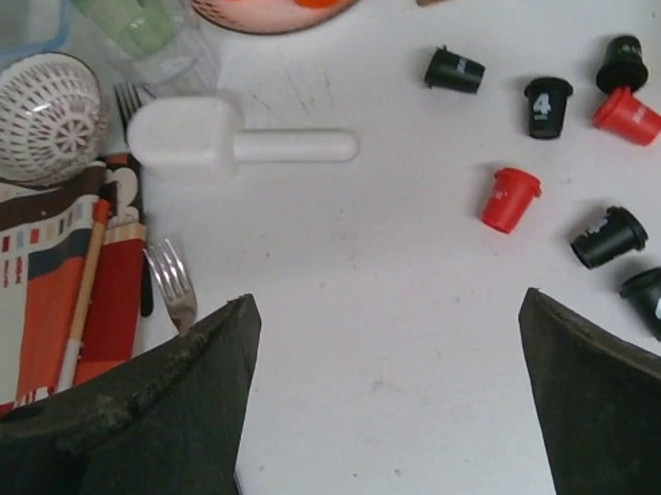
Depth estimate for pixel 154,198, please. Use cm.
45.3 cm

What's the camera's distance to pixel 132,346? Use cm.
39.4 cm

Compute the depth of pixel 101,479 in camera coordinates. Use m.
0.069 m

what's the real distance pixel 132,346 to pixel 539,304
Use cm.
33.7 cm

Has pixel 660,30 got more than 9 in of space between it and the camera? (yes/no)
yes

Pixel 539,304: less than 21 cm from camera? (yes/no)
yes

